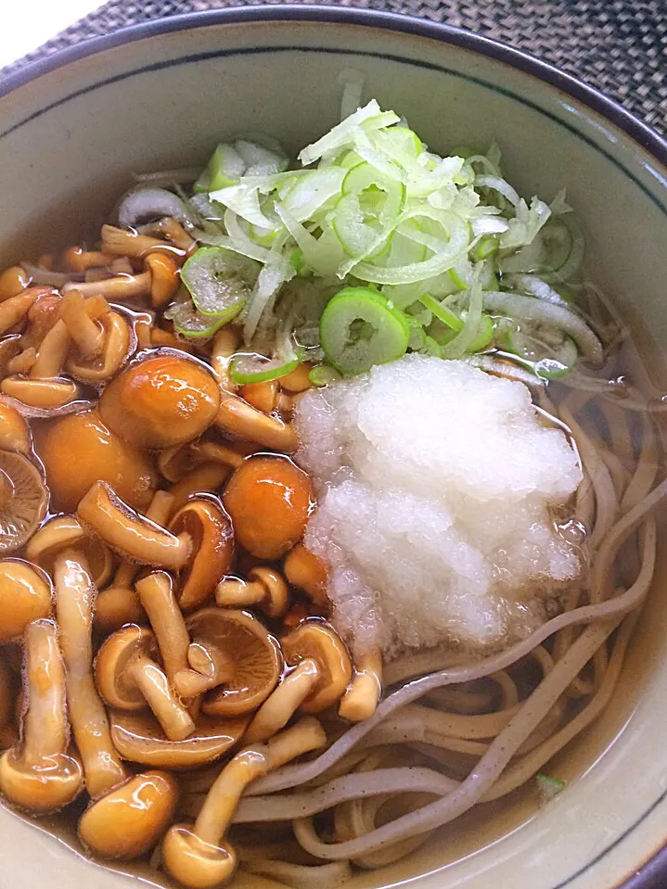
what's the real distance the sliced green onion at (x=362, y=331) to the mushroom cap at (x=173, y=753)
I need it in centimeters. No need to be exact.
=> 10
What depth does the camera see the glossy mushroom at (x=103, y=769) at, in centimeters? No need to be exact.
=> 22
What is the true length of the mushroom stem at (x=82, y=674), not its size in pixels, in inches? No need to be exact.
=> 2
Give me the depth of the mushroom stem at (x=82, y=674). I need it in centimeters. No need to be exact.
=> 23
